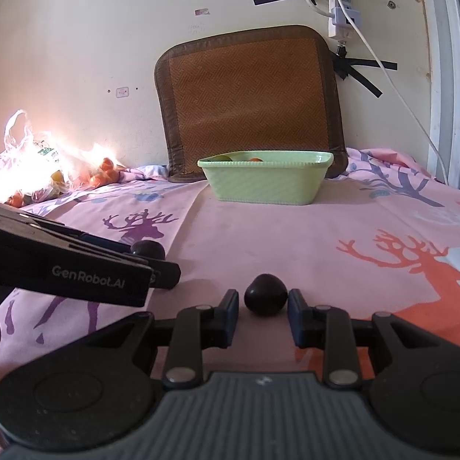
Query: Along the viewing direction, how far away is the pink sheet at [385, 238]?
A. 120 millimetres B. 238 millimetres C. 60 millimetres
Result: B
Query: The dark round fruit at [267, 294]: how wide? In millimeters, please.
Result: 21 millimetres
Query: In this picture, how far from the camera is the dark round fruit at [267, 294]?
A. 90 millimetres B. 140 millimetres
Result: B
